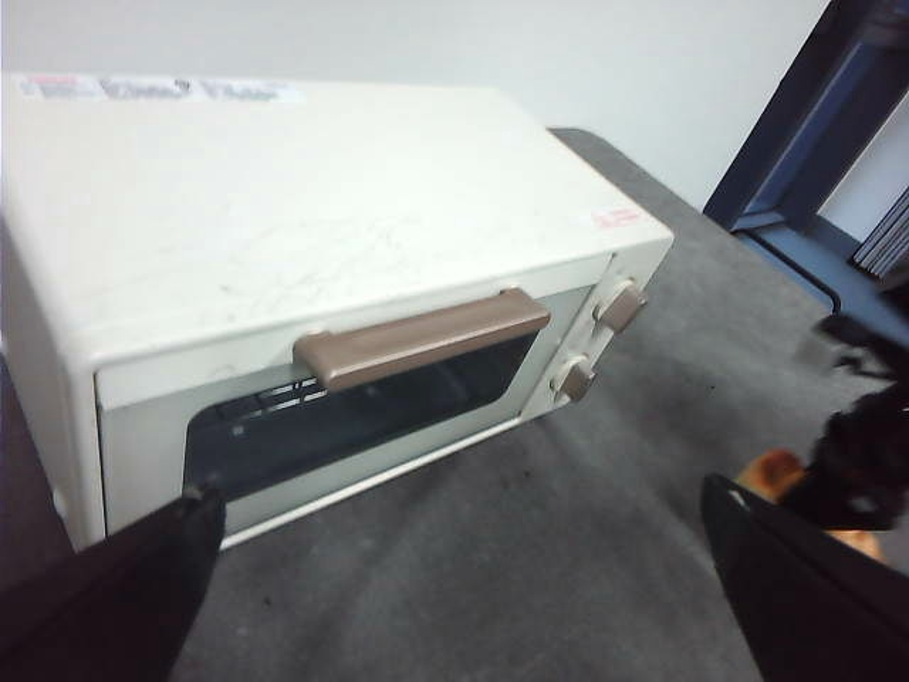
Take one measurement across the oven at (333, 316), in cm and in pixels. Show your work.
Real size: about 27.3 cm
Edges: (327, 505), (341, 84)
Size in pixels = sqrt((341 - 327)^2 + (505 - 84)^2) = 421 px
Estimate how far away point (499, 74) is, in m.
0.925
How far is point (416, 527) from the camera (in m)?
0.445
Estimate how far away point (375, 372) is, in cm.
27.4
